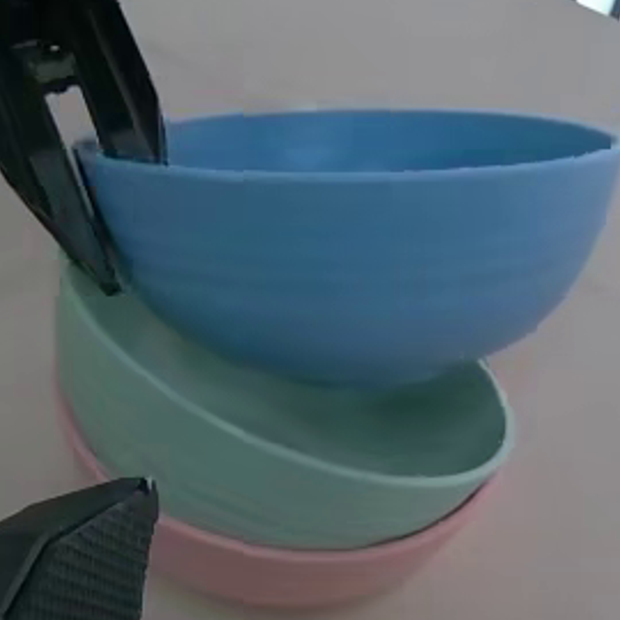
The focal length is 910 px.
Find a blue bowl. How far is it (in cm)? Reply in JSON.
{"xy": [345, 246], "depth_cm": 19.1}
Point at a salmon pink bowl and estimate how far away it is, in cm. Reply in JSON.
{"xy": [256, 570], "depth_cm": 22.6}
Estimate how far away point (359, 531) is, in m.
0.223
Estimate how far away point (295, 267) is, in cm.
19.6
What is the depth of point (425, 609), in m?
0.277
